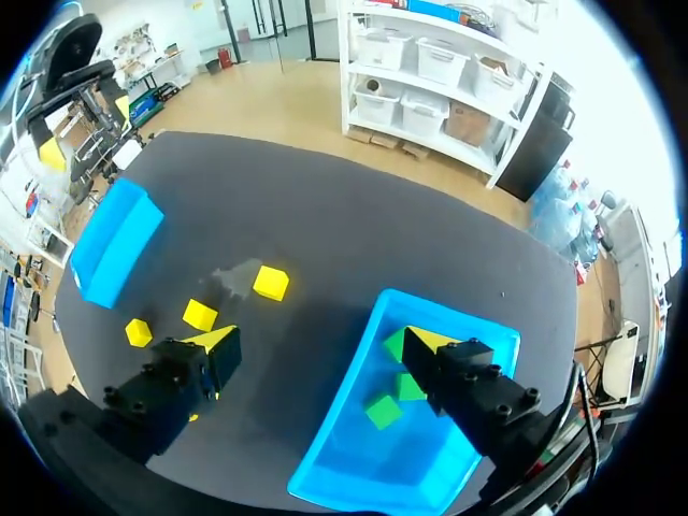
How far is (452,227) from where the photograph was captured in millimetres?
304

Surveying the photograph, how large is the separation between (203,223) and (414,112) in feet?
4.22

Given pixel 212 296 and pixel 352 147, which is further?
pixel 352 147

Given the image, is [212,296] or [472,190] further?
[472,190]

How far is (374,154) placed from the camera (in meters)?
1.38

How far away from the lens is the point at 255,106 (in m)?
1.78

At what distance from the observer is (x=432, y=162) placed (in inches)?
51.79

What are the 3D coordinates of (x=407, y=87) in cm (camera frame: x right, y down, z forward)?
(47.9, -101.0, 107.7)

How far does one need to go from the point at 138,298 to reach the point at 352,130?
1.55 meters

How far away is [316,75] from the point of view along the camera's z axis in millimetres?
2052

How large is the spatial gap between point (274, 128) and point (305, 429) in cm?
185.5

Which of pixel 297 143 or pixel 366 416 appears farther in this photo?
pixel 297 143

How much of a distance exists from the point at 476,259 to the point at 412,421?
0.23 m

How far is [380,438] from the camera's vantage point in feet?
0.62

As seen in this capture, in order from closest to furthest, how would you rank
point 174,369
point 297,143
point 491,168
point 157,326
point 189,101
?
point 174,369 < point 157,326 < point 491,168 < point 297,143 < point 189,101

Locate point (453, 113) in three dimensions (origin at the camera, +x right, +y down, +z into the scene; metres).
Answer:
(0.748, -0.839, 1.049)

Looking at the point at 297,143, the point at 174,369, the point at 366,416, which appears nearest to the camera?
the point at 174,369

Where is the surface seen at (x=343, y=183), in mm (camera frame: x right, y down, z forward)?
(21, -107, 349)

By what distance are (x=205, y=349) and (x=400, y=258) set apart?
258 mm

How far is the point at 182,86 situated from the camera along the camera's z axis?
249.6 centimetres

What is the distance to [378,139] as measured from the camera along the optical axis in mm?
1380

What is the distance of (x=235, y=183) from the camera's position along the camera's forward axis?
36.5cm

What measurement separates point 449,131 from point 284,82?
6.302 ft
